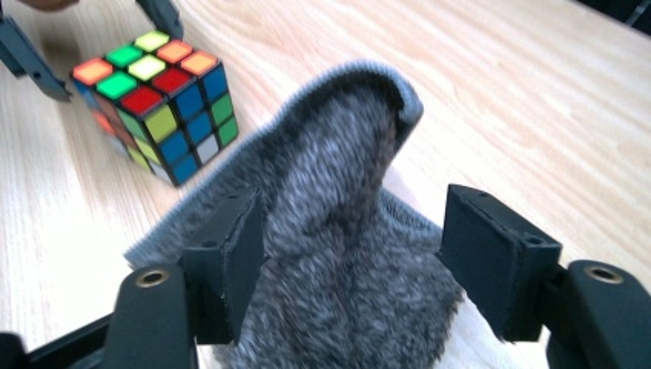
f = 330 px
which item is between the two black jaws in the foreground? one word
cloth
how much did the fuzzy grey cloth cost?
Can't tell what the cloth cost from a photo.
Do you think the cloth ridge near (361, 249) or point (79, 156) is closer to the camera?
The cloth ridge near (361, 249).
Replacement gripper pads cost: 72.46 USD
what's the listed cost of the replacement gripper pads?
72.46 USD
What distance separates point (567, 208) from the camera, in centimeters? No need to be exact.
21 cm.
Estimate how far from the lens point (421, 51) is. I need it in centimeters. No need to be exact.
30 cm.
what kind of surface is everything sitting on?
light wood-grain surface
